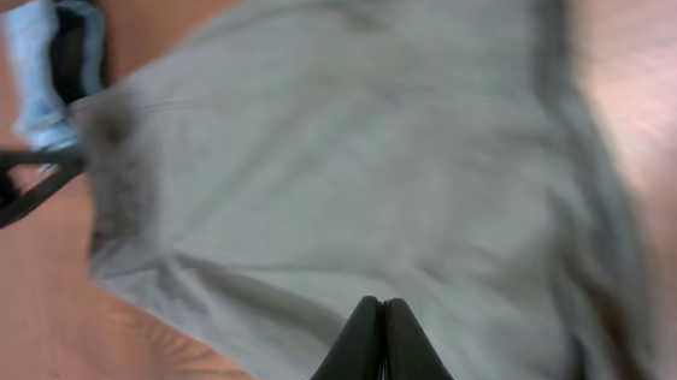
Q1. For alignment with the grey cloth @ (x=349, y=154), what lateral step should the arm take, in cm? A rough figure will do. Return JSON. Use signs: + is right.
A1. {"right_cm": -2}

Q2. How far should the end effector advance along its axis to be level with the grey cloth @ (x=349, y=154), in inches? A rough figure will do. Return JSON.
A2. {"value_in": 7}

